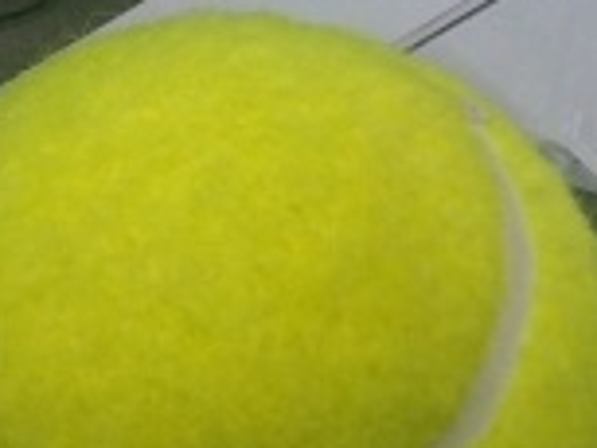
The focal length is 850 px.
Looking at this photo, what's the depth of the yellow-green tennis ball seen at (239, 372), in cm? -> about 4.9 cm
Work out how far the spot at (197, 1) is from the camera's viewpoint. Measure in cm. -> about 31.4 cm
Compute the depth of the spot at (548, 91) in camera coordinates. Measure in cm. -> about 24.3 cm
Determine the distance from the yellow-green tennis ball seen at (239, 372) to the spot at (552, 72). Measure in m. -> about 0.203 m
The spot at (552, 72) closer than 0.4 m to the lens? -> yes
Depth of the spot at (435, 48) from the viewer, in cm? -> about 19.9 cm
